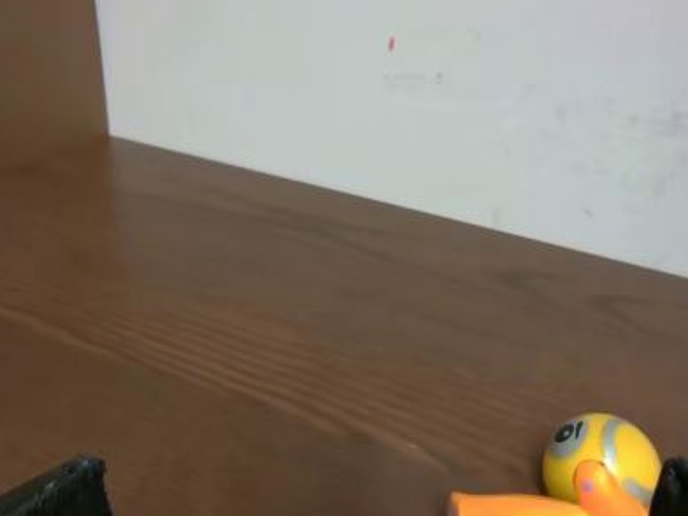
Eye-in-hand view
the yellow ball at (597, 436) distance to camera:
28.2 cm.
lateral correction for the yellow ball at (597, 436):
Right.
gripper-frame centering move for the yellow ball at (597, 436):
Right by 11.2 cm / down by 11.7 cm.
